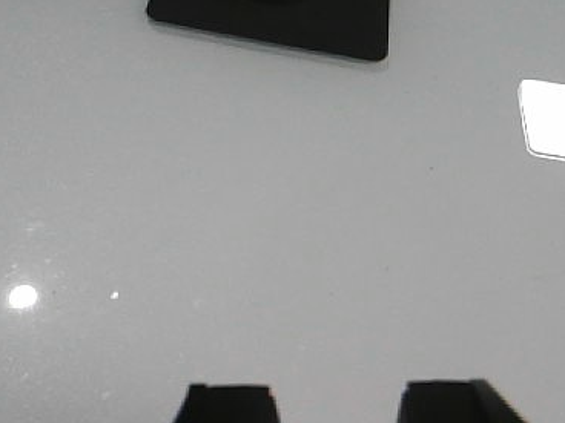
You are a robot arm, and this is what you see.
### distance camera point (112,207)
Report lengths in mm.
Roughly 412 mm.

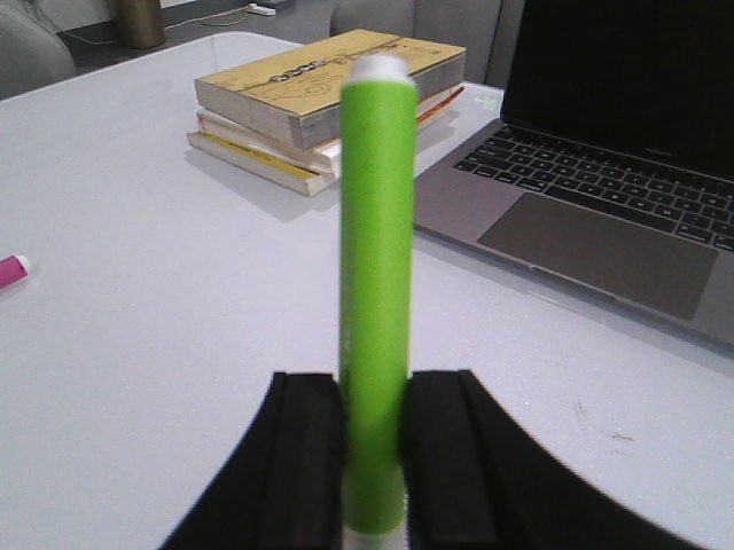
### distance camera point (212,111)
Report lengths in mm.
Roughly 507 mm.

